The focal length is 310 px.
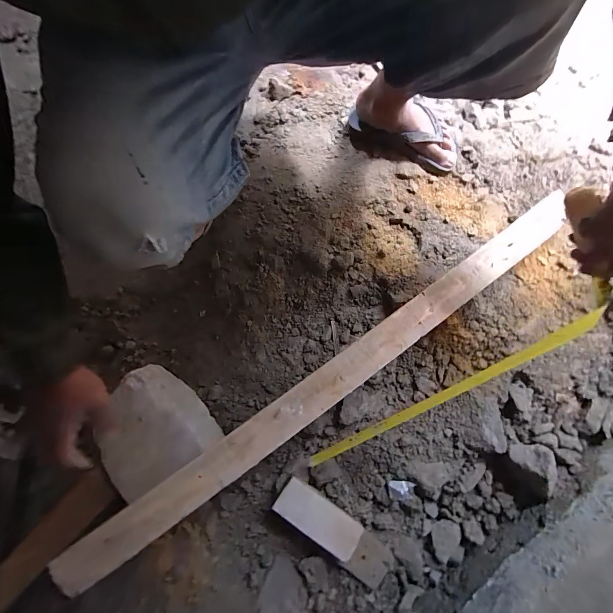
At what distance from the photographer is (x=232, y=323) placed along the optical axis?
591 millimetres

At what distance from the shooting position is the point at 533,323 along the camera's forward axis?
1.721 feet

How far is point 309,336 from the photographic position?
582 mm

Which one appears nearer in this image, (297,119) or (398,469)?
(398,469)

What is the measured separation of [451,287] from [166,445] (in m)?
0.523

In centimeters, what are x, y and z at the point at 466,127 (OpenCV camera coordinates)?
(34.9, -38.8, 64.9)

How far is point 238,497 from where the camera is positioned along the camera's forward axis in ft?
1.855

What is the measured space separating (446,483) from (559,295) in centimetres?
39.2

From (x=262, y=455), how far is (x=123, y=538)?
0.207 metres

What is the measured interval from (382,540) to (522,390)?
0.359 m

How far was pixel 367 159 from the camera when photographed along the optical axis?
2.095ft

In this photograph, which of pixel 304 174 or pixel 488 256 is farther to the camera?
pixel 304 174

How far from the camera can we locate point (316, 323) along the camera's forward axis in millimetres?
586

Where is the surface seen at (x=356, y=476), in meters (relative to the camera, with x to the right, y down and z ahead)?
(0.091, 0.304, 0.546)

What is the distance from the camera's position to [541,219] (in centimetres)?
53.8

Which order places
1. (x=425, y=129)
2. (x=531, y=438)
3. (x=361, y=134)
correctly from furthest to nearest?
(x=361, y=134), (x=425, y=129), (x=531, y=438)

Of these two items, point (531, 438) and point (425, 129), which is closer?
point (531, 438)

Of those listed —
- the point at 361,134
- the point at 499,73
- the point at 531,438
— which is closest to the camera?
the point at 499,73

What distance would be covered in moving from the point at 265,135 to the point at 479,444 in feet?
2.445

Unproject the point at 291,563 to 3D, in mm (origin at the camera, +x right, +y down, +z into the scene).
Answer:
(-24, 442, 534)

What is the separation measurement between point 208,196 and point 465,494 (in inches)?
23.64

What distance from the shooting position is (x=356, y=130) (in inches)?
25.71

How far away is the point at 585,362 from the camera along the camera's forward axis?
0.526 m
